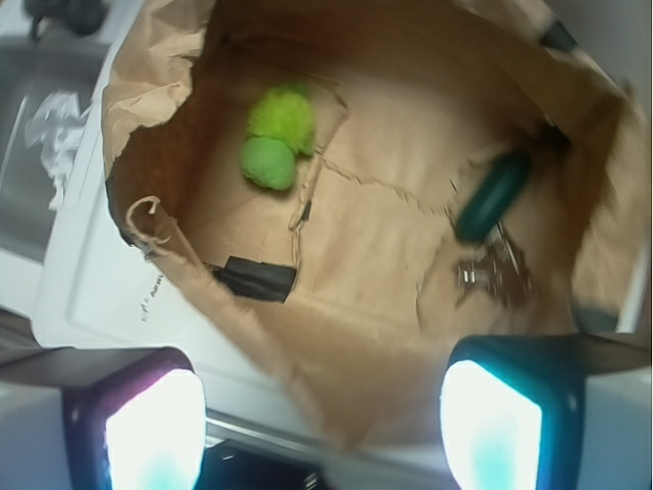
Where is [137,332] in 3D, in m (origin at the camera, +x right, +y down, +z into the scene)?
(-0.126, 0.060, 0.239)

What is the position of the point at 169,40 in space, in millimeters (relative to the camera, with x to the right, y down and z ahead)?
(-57, -85, 130)

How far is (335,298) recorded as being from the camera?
240mm

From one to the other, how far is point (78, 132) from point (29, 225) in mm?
89

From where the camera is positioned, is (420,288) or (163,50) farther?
(420,288)

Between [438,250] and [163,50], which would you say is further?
[438,250]

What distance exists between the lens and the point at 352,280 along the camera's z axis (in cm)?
24.1

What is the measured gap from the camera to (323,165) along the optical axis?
0.787ft

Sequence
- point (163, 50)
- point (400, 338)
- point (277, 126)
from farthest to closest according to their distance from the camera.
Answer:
point (400, 338) > point (277, 126) > point (163, 50)

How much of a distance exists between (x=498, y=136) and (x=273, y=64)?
170 mm

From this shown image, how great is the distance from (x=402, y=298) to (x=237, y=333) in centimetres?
15.7

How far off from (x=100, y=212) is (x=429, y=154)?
0.244 metres

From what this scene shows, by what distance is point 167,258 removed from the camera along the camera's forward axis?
10.9cm

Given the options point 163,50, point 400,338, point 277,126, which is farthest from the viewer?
point 400,338

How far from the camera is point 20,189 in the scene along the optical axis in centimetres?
27.2

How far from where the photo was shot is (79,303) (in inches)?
9.41

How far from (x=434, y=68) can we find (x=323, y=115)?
83mm

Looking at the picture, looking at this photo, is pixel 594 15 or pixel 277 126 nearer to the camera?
pixel 277 126

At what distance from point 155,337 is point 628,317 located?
1.203 ft

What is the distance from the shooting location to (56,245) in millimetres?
240

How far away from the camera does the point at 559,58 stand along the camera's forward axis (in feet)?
0.437

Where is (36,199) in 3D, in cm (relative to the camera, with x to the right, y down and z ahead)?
(-23.4, -4.3, 27.0)

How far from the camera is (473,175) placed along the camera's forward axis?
0.235 metres
